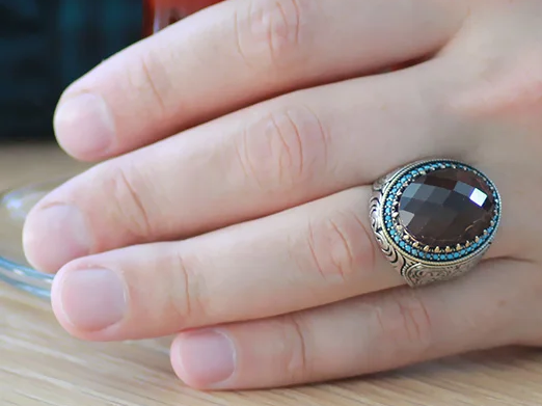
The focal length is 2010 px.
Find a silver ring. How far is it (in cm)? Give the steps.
Position in the image: (434, 219)
Endpoints: (376, 240), (498, 195)
Span in the image = sqrt((498 - 376)^2 + (240 - 195)^2) = 130 px
Real span: about 2.6 cm
Depth = focal length * real span / span in the image = 2010 * 2.6 / 130 = 40.2 cm
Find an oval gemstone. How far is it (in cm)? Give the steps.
Position in the image: (446, 207)
Endpoints: (397, 215), (493, 199)
Span in the image = sqrt((493 - 397)^2 + (215 - 199)^2) = 97 px
Real span: about 1.9 cm
Depth = focal length * real span / span in the image = 2010 * 1.9 / 97 = 39.4 cm
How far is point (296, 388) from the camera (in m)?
0.41
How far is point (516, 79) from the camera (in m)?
0.41
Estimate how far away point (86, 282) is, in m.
0.40
